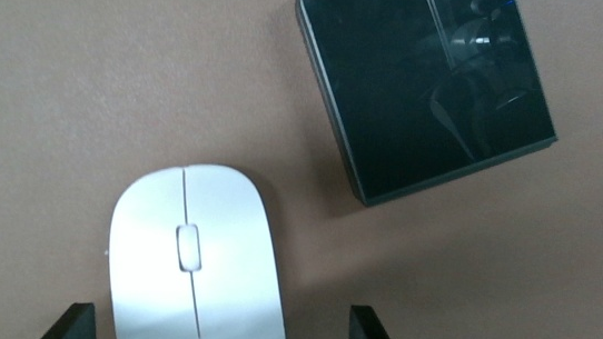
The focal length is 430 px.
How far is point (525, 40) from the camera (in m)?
0.144
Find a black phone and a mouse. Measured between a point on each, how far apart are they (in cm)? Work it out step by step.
Black phone: at (414, 31), depth ≈ 14.3 cm
Mouse: at (198, 319), depth ≈ 14.5 cm
Gap in the image plane ≈ 12.1 cm
Depth gap = 14.5 − 14.3 = 0.2 cm
Straight-line distance = √(gap in the image plane² + depth gap²) = √(12.1² + 0.2²) = 12.1 cm
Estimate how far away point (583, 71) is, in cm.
16.3
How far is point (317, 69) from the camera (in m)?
0.148
